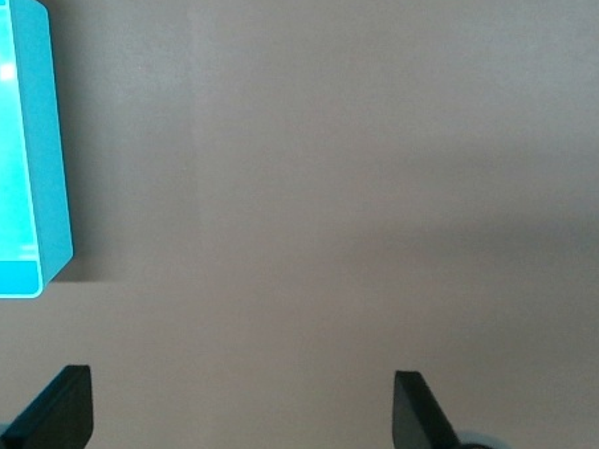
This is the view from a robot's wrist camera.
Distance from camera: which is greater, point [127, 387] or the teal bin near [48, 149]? point [127, 387]
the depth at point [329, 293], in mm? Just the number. 634
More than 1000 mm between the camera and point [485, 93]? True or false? false
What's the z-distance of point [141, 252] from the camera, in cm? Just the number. 61.9
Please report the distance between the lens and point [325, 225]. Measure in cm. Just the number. 61.4
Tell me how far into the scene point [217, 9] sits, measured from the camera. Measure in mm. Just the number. 555
